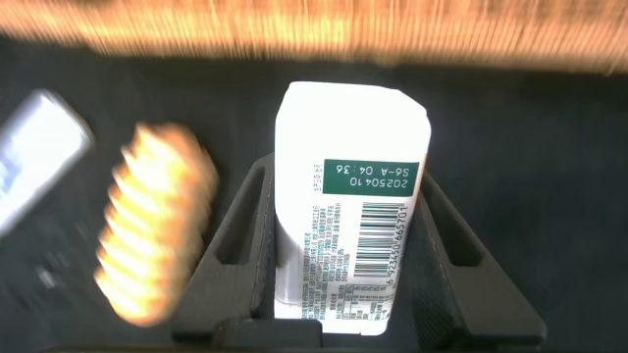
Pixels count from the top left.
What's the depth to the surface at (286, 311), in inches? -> 4.1 in or so.
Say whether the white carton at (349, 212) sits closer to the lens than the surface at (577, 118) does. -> Yes
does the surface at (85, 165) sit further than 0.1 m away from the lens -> Yes
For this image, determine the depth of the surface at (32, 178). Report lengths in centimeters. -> About 23.7 cm.
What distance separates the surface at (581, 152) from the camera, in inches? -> About 8.3 in from the camera.
